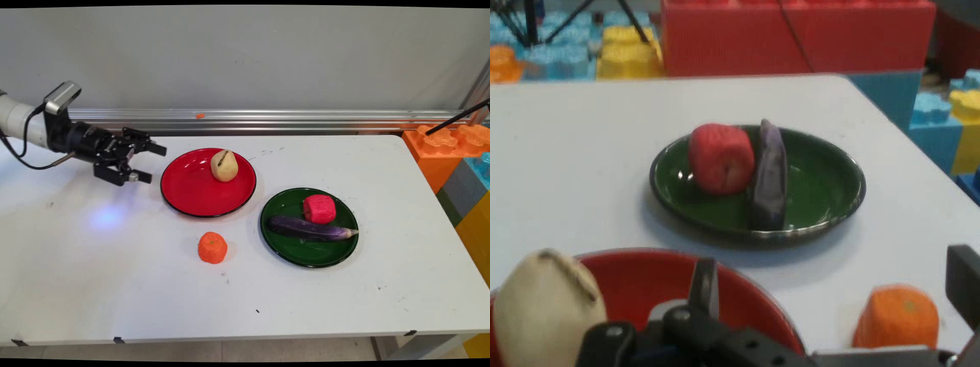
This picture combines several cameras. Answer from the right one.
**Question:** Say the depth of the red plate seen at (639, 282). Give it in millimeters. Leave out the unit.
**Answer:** 414

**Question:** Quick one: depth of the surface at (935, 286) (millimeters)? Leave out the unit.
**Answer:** 451

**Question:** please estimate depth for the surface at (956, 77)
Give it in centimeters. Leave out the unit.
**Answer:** 250.0

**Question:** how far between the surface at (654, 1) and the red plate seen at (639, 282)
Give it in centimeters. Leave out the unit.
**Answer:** 132.6

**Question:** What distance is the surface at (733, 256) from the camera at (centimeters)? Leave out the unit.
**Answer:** 47.4

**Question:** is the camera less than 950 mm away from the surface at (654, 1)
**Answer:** nope

